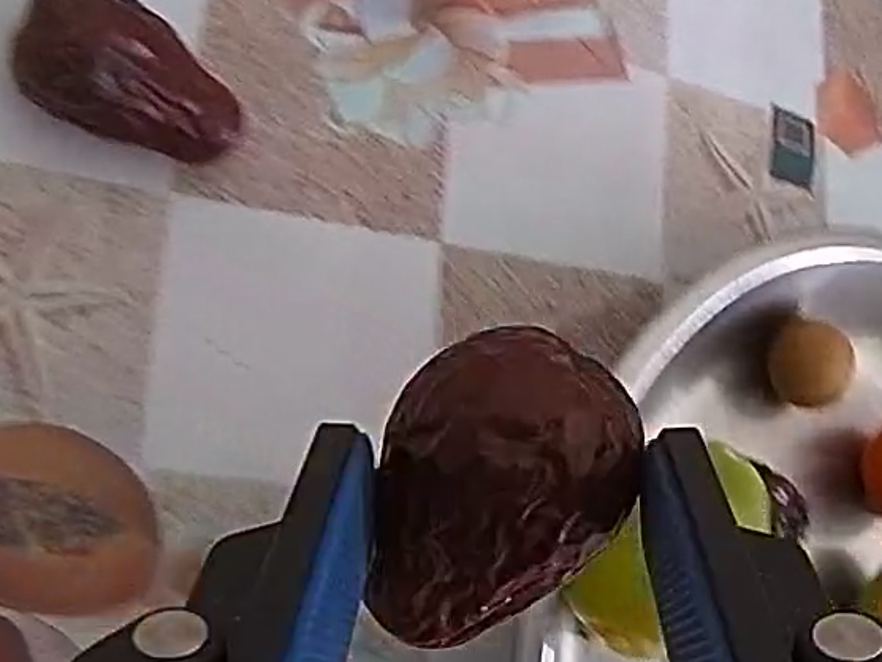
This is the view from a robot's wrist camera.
Q1. Please work out how wide the dark wrinkled fruit at (97, 56) is.
Options: 0.028 m | 0.006 m | 0.013 m | 0.057 m
A1. 0.028 m

Q2. How far from the camera would you say the dark wrinkled fruit at (97, 56) is?
Options: 0.184 m | 0.261 m
A2. 0.184 m

